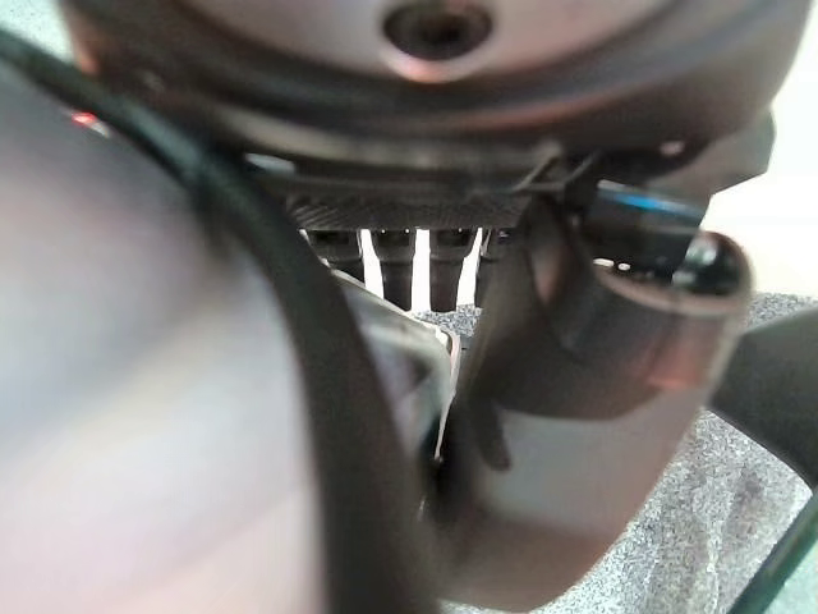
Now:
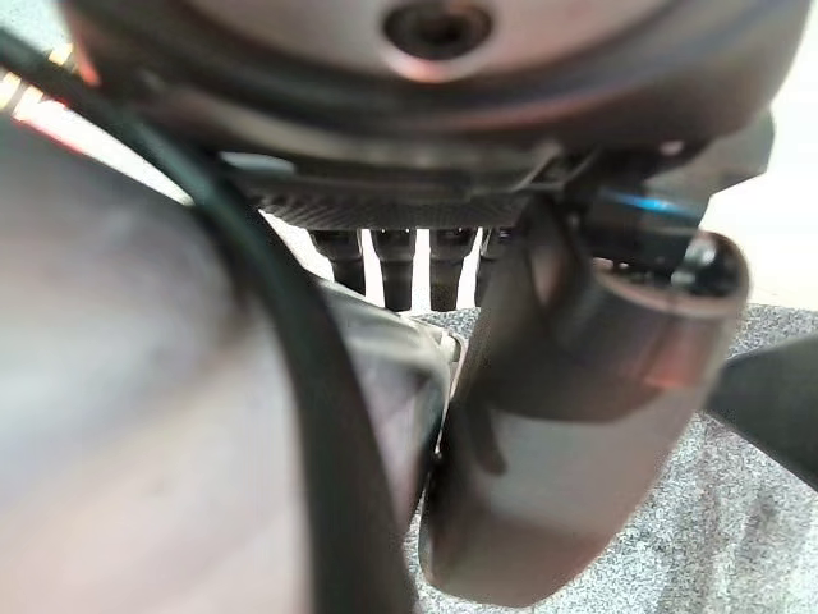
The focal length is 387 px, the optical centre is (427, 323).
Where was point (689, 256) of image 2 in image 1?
on the gripper
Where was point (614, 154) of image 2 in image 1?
on the gripper
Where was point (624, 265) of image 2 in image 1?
on the gripper
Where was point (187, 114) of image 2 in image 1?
on the gripper
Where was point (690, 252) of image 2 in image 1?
on the gripper
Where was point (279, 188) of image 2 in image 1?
on the gripper
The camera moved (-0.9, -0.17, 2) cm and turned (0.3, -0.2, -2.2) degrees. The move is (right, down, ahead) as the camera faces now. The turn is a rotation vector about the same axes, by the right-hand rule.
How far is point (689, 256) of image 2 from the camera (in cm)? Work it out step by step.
Same point in image 1: it moves with the camera, so can't triangulate
Depth: about 6.1 cm
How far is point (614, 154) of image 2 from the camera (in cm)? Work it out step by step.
Same point in image 1: it moves with the camera, so can't triangulate
Depth: about 6.0 cm
